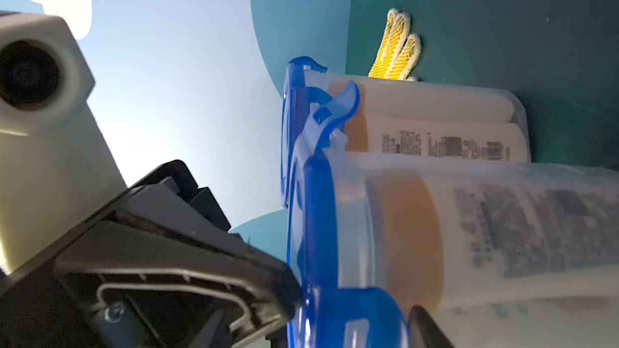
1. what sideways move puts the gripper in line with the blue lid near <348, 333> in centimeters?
right: 1.0 centimetres
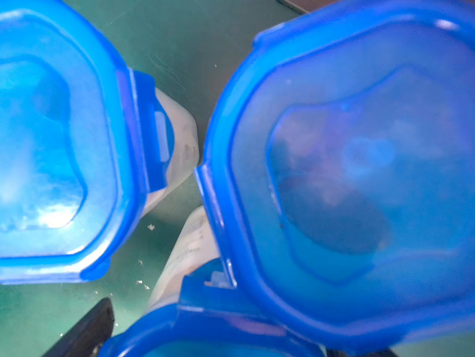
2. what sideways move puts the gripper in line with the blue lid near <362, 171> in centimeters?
right: 4.0 centimetres
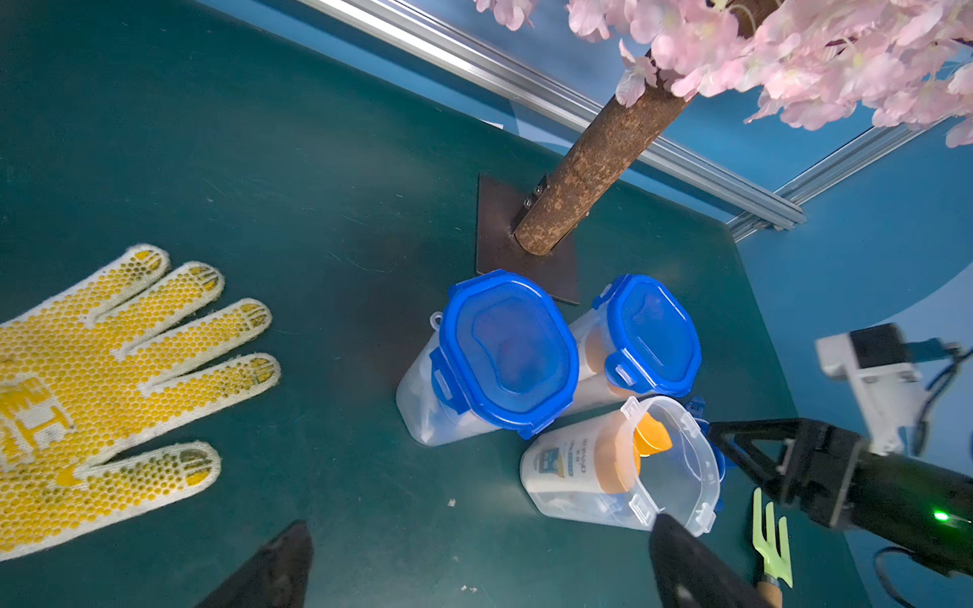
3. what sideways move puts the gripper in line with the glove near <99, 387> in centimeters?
left: 23.6 centimetres
